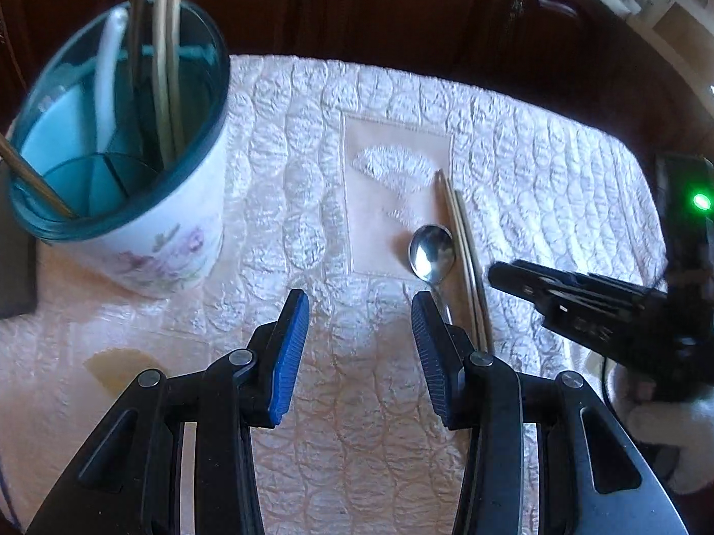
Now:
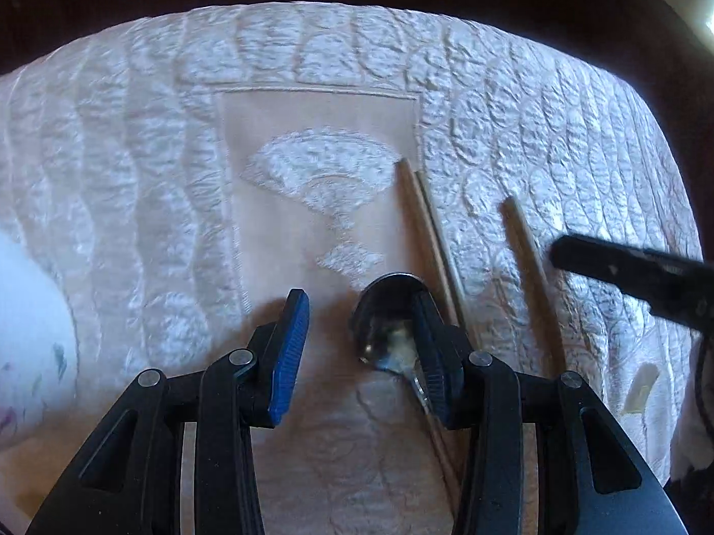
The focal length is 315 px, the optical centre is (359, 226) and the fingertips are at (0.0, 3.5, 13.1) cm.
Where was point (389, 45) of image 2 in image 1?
[439, 104]
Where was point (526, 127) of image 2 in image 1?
[518, 163]
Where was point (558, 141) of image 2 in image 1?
[542, 175]
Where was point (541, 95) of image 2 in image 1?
[532, 144]
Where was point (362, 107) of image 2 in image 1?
[420, 138]
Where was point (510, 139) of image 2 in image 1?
[507, 169]
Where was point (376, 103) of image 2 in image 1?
[428, 137]
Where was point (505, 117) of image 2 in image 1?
[504, 155]
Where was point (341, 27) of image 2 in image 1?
[413, 90]
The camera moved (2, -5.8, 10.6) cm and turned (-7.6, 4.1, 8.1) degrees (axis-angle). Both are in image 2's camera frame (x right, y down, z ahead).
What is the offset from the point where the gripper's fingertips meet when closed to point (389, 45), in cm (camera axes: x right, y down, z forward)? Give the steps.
Match in image 1: (439, 104)
Lens distortion: too large to triangulate
Depth ≈ 14.5 cm
Right of the camera ≈ 1.6 cm
Down from the camera ≈ -9.5 cm
From the fingertips = (right, down, depth) − fingertips = (1.6, -9.5, 14.5) − (0.0, 3.5, 13.1) = (1.6, -13.0, 1.4) cm
Between the fingers? no
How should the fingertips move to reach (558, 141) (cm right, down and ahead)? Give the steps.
Match in image 1: (542, 175)
Lens distortion: noticeable, but triangulation still works here
Without the rotation = (542, 175) rotated by (7.6, -4.1, -8.1) degrees = (507, 110)
Parallax in x = 507 − 558 = -51 px
Pixels from centre = 507 − 359 = 148 px
Depth = (focal length × move right − pixels from centre × move ahead) ÷ parallax = (315 × 2 − 148 × 10.6) ÷ (-51) = (630 − 1568.8) ÷ (-51) = -938.8 ÷ (-51) = 18.4 cm
Right of the camera ≈ 14.1 cm
Down from the camera ≈ -6.0 cm
From the fingertips = (right, down, depth) − fingertips = (14.1, -6.0, 18.4) − (0.0, 3.5, 13.1) = (14.1, -9.5, 5.3) cm
Between the fingers? no
